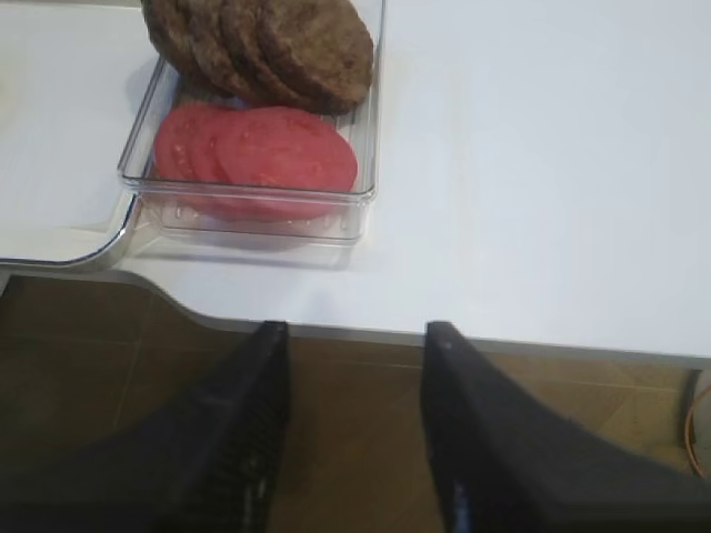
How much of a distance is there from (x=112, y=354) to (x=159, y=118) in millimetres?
920

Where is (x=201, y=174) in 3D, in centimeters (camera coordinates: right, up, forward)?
(-8.3, 4.0, 28.9)

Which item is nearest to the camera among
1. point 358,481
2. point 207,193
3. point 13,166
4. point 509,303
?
point 207,193

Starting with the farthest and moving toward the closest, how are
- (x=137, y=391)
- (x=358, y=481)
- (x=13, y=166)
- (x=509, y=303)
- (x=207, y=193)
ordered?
(x=137, y=391), (x=358, y=481), (x=13, y=166), (x=509, y=303), (x=207, y=193)

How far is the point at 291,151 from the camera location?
12.42 inches

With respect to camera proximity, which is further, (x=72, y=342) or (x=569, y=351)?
(x=72, y=342)

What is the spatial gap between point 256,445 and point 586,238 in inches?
11.22

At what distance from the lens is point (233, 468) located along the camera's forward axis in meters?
0.074

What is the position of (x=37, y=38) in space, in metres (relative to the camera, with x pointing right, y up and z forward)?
(-0.234, 0.155, 0.399)

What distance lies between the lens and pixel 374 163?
319 mm

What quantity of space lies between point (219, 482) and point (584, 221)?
1.025 ft

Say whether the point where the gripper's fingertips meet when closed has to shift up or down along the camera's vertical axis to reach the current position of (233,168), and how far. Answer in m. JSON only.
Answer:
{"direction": "up", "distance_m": 0.077}

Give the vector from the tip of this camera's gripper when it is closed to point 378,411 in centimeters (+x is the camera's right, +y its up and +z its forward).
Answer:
(3.8, -27.6, 91.9)

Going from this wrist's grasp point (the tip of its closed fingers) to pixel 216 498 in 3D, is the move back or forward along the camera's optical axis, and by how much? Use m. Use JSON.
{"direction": "back", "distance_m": 0.055}

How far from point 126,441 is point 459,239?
270 millimetres

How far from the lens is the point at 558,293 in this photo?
0.305 metres

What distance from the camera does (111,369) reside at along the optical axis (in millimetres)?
1090

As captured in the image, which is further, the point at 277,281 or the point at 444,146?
the point at 444,146

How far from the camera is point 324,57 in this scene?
1.132 feet

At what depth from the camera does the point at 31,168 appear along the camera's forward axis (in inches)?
13.16

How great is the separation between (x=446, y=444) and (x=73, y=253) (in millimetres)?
243

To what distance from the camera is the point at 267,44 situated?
32.0 cm

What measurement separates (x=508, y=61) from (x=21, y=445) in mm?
1079

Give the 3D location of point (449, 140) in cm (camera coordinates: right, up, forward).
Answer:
(6.1, 7.4, 36.5)

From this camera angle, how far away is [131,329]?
1134 mm

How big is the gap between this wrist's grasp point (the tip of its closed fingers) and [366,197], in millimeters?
167

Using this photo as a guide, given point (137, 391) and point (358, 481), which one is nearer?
point (358, 481)
